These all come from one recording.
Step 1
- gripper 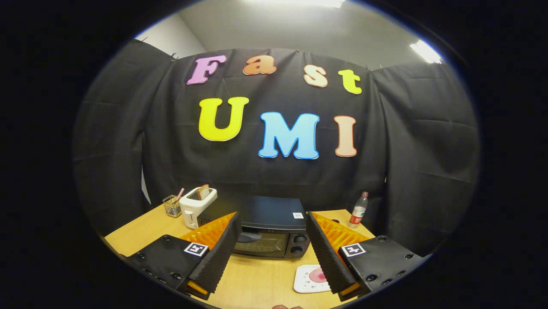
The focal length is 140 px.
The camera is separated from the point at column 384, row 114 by 75.8 cm.
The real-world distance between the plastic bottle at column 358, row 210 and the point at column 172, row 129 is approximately 117.1 cm.
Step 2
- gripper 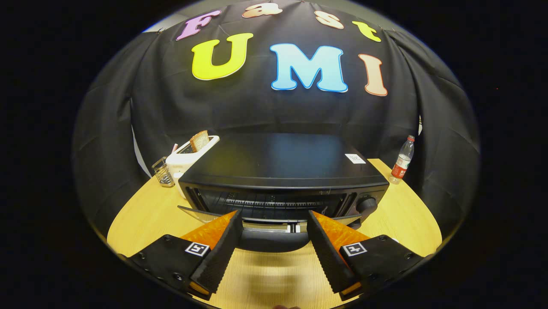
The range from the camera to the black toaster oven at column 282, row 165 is 20.8 cm.
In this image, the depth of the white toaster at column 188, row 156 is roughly 28.3 cm.
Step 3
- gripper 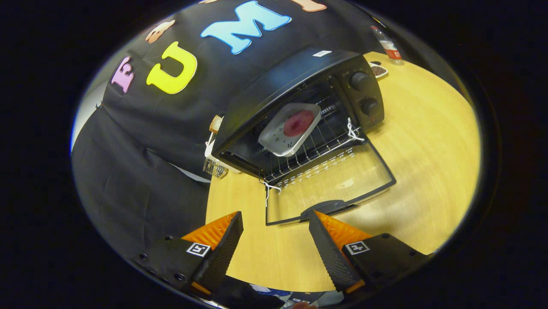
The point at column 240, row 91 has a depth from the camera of 55.0 cm.
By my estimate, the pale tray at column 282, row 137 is 33.3 cm from the camera.
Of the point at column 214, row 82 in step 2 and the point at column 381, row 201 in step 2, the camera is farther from the point at column 214, row 82 in step 2.
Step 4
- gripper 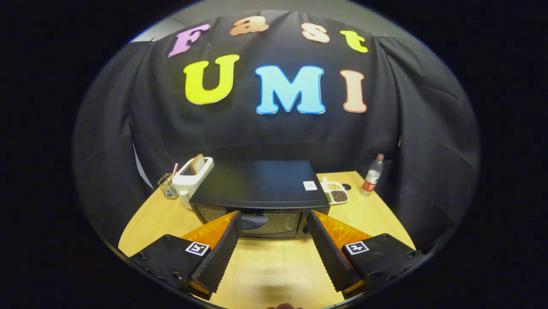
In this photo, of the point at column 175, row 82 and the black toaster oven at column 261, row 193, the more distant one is the point at column 175, row 82.
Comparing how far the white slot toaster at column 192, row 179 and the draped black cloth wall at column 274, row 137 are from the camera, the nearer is the white slot toaster.
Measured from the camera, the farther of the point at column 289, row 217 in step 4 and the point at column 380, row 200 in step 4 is the point at column 380, row 200 in step 4.
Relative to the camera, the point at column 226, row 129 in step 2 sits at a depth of 56.2 cm.
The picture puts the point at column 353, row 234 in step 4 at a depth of 8.1 cm.
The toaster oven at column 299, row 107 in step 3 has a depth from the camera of 35.2 cm.
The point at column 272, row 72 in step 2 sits 47.2 cm from the camera.
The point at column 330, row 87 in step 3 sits 18.0 cm from the camera.
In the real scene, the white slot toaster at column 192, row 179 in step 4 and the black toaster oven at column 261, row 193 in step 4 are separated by 24.4 cm, point to point.
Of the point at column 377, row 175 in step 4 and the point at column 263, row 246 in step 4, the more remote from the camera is the point at column 377, row 175 in step 4.
